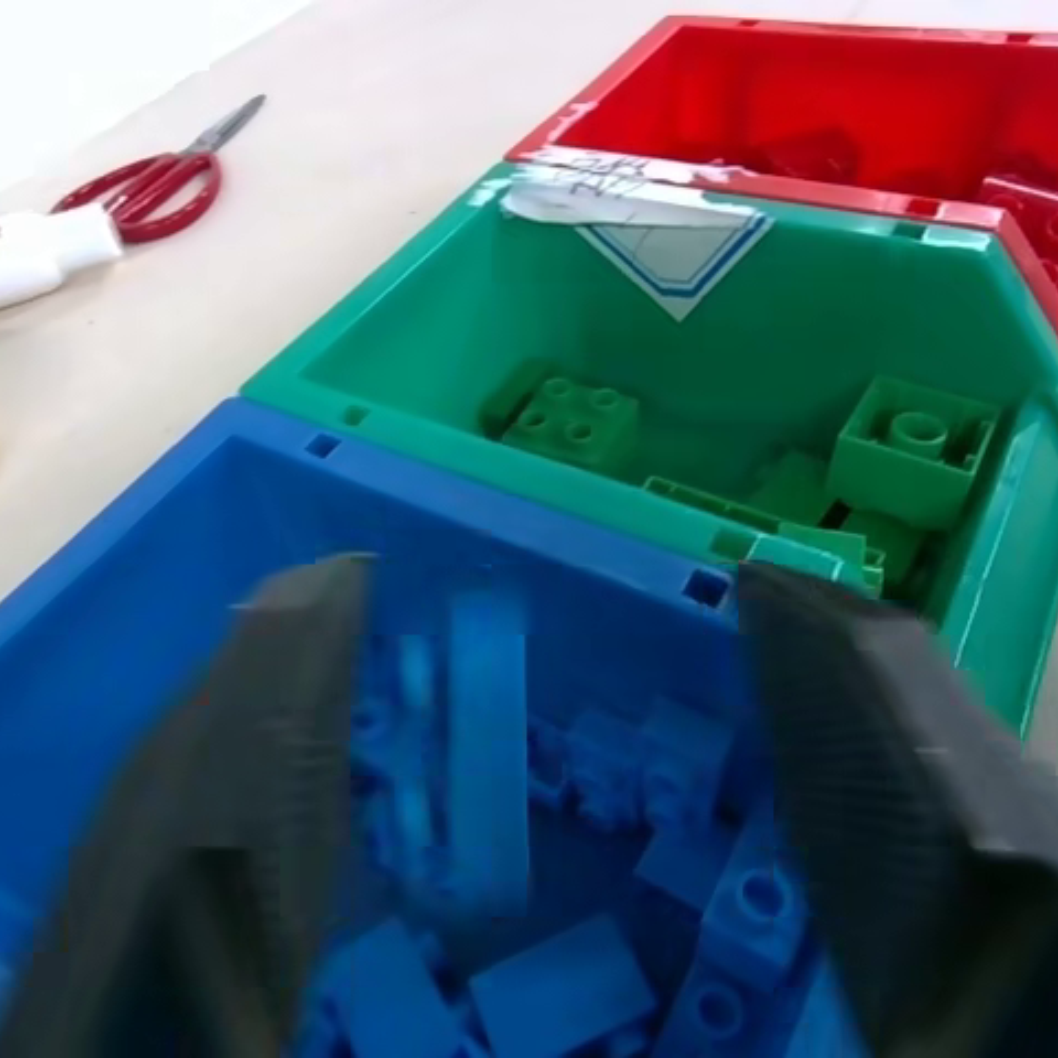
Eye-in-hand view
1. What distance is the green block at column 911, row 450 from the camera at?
207mm.
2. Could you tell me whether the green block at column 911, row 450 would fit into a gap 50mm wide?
Yes.
